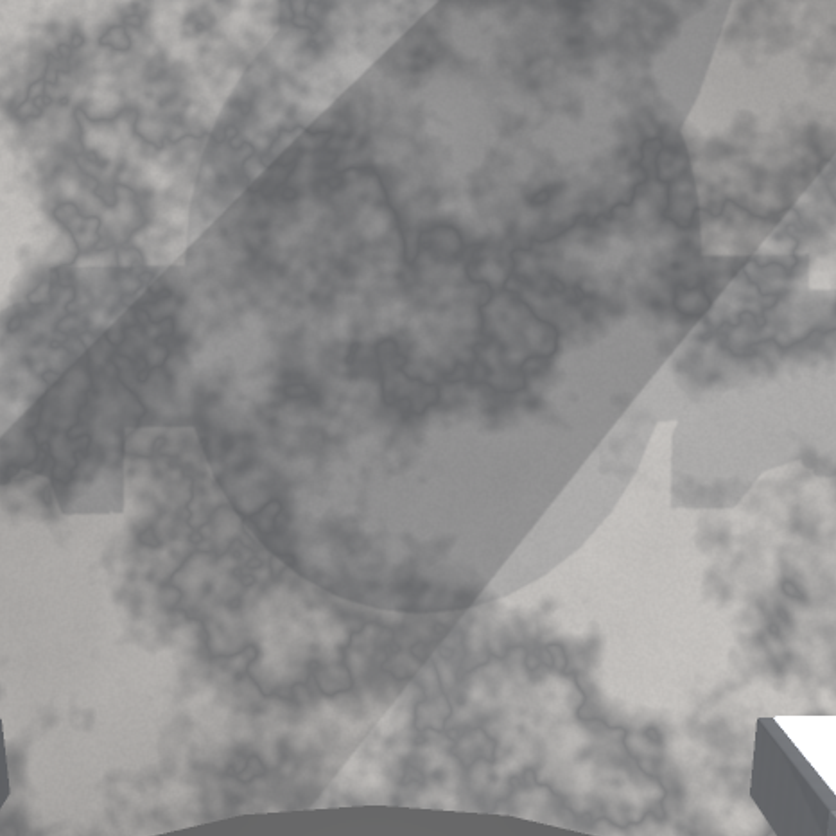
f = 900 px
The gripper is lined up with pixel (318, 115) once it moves 1.2 cm left and 9.0 cm up.
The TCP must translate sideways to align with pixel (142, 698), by 4.5 cm left.
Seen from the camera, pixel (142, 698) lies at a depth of 17.8 cm.
